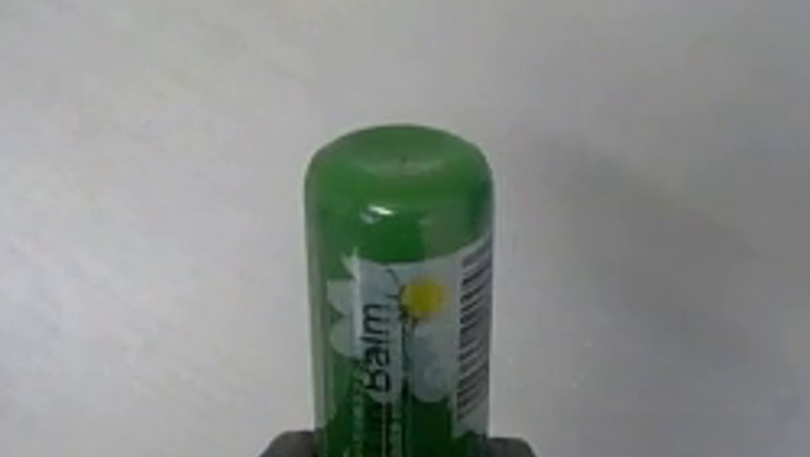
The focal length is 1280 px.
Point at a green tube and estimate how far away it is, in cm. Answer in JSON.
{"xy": [400, 199], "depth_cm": 11.8}
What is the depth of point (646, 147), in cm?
22.0
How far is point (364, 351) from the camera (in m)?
0.124
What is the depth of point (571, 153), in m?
0.220
